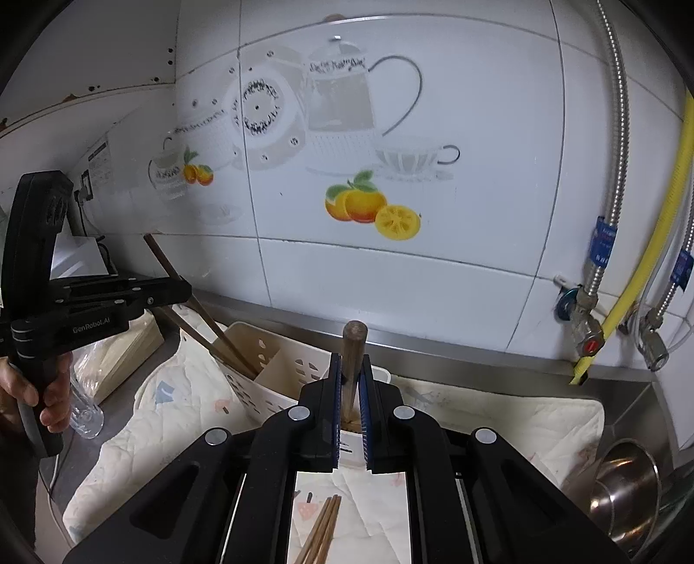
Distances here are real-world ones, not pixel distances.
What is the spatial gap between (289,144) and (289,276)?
168mm

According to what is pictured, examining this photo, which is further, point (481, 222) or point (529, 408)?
point (529, 408)

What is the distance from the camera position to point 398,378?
330mm

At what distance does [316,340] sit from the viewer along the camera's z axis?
13.74 inches

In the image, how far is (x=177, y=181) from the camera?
31.7 centimetres

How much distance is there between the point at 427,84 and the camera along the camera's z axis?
0.556 feet

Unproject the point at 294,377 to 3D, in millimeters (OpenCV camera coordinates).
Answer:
(-64, 103, 317)

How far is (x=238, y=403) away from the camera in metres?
0.364

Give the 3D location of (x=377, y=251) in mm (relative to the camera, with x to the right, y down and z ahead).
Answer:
(34, -46, 281)

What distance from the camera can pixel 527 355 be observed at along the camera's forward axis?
27.8 centimetres

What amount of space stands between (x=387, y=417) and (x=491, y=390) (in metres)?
0.293

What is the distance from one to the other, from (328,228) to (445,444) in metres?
0.255

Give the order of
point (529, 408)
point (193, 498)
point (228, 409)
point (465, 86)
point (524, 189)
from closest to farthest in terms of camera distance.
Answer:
point (193, 498)
point (465, 86)
point (524, 189)
point (529, 408)
point (228, 409)

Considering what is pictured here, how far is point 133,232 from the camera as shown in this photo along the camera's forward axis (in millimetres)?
433

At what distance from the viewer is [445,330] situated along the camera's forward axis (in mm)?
305

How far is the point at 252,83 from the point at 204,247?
0.841 feet

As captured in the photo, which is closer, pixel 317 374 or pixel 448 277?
pixel 448 277
